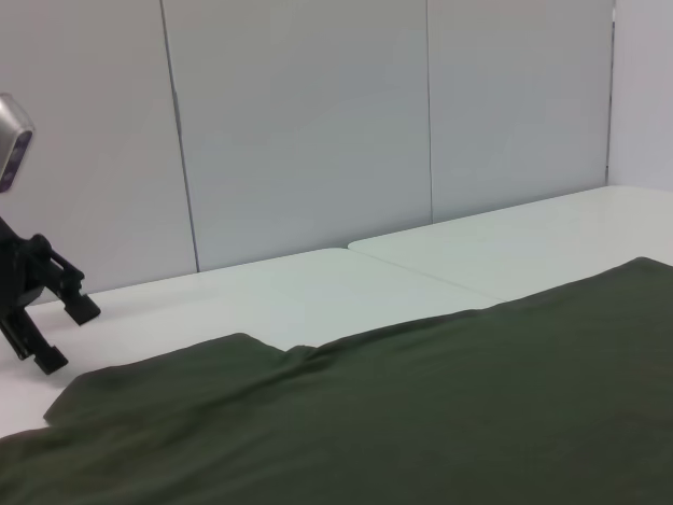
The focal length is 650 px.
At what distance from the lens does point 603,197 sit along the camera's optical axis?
1097 millimetres

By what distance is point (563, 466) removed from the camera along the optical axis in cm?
36.5

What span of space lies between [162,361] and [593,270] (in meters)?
0.467

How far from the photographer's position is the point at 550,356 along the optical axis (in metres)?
0.506

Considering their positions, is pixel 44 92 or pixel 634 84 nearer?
pixel 44 92

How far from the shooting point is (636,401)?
0.431m

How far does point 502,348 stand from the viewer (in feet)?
1.734

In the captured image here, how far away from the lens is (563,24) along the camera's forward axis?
1.058 metres

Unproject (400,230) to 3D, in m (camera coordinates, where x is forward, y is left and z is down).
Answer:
(0.988, -0.097, -0.033)

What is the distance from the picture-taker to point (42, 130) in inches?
28.79

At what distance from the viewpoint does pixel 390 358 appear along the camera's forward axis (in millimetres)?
522

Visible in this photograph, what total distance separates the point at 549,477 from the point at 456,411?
0.281ft

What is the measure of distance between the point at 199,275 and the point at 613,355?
506mm

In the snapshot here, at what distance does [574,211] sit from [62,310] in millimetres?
747

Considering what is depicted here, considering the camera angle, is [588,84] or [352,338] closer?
[352,338]

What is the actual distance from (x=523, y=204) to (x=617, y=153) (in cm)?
19.9

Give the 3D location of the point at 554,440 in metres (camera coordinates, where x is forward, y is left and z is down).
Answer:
(0.391, -0.130, 0.113)

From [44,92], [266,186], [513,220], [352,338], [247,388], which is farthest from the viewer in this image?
[513,220]

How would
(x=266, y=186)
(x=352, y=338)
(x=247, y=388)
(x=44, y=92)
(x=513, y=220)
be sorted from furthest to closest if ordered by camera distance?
(x=513, y=220)
(x=266, y=186)
(x=44, y=92)
(x=352, y=338)
(x=247, y=388)

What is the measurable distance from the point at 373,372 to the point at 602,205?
2.294ft

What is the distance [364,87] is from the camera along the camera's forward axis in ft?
3.000

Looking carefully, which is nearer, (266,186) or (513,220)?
(266,186)

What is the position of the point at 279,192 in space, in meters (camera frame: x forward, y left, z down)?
(0.876, 0.077, -0.081)
